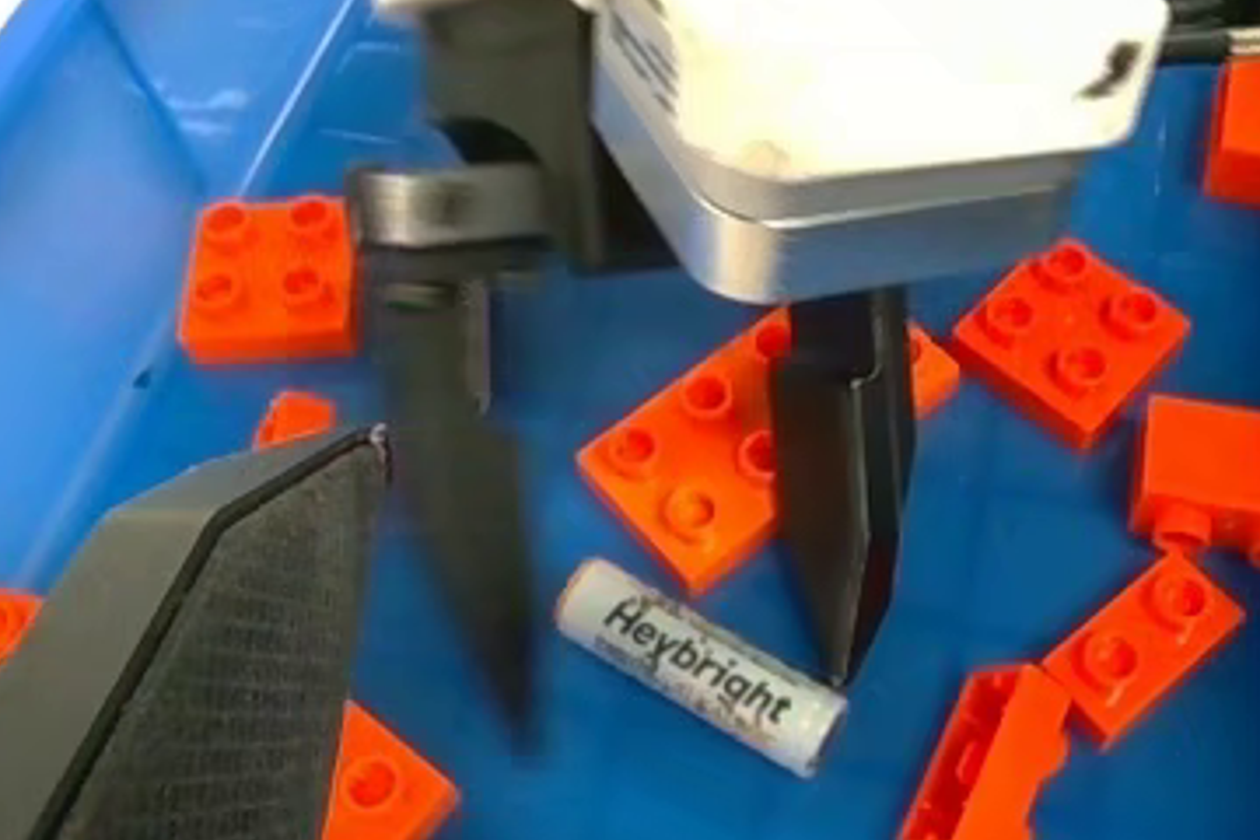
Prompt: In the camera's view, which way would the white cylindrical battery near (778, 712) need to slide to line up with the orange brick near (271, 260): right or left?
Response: left

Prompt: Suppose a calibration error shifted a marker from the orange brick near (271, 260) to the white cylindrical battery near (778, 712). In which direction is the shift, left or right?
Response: right

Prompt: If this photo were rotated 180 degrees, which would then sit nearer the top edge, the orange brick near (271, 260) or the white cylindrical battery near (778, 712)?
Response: the white cylindrical battery

